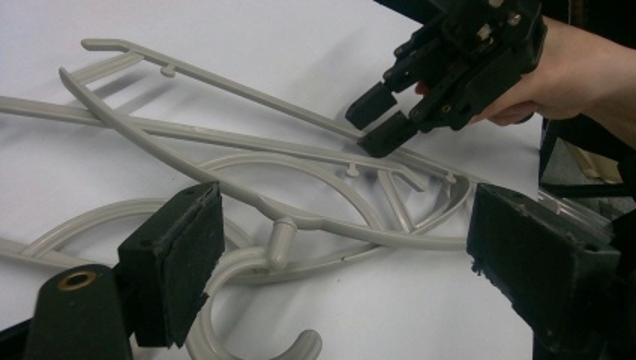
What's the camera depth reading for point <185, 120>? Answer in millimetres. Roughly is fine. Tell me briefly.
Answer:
Approximately 250 millimeters.
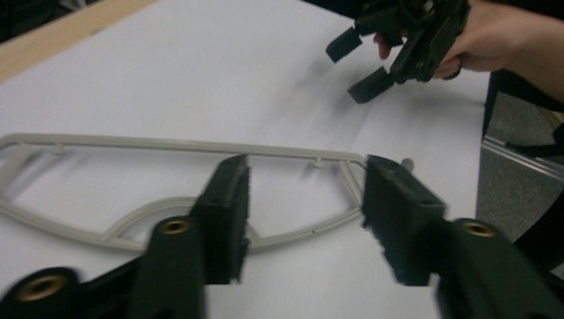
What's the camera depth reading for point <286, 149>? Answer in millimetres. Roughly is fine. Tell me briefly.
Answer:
Approximately 281 millimeters.
